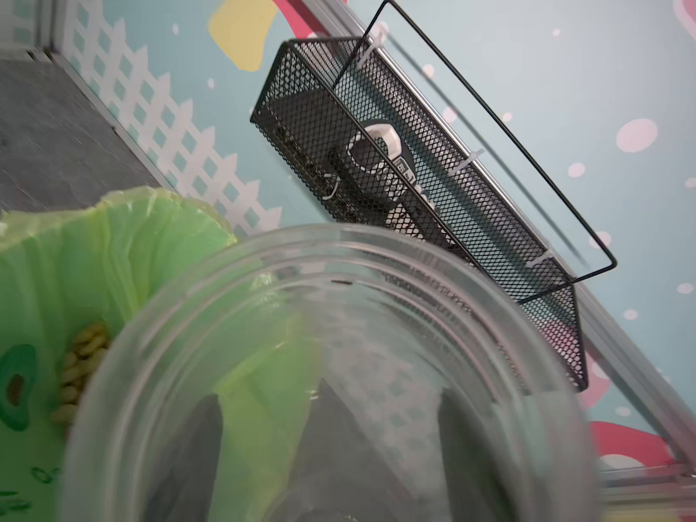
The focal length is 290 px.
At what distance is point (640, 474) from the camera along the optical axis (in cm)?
47.5

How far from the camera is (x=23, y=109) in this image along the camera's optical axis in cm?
42.8

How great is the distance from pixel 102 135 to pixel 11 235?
49.0 cm

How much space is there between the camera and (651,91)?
324 millimetres

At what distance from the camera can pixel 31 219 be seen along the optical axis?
164 millimetres

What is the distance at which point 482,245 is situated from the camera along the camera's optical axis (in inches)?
15.58

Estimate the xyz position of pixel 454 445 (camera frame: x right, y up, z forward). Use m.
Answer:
(0.029, -0.048, 0.087)

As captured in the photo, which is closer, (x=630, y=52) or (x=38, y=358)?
(x=38, y=358)

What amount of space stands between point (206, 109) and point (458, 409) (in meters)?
0.582

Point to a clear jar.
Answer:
[317, 342]

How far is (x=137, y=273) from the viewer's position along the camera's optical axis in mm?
254

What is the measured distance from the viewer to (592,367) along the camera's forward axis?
1.486 feet

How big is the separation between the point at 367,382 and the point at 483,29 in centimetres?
39.1

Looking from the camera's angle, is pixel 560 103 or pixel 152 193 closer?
pixel 152 193

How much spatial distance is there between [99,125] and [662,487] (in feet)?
3.471

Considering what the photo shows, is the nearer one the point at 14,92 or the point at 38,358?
the point at 38,358

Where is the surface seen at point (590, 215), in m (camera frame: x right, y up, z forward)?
(0.291, 0.052, 0.382)

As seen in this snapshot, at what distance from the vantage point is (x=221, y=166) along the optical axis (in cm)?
53.7
